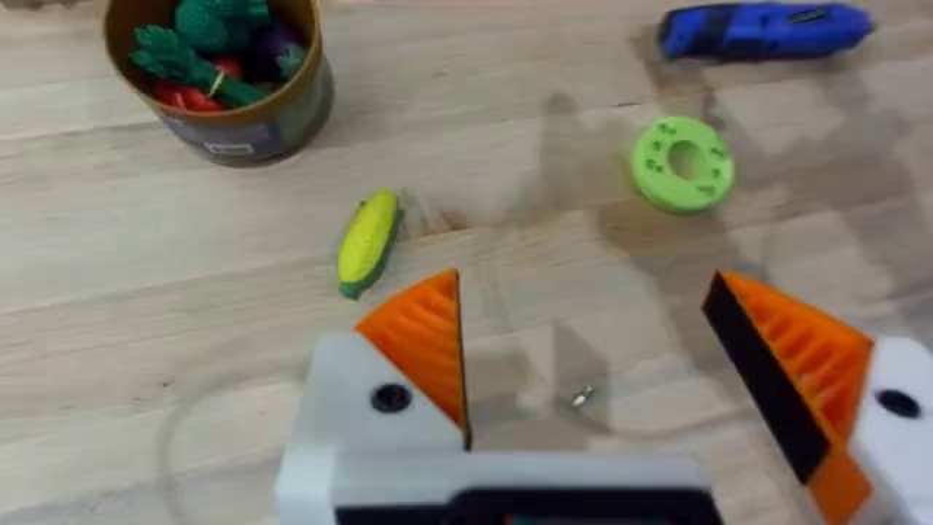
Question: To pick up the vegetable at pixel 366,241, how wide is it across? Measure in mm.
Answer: That'd be about 36 mm.

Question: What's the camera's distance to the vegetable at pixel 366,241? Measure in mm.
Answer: 403 mm or so.

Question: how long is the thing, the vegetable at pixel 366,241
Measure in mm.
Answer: My estimate is 93 mm.

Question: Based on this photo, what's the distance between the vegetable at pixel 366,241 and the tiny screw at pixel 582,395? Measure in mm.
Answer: roughly 210 mm

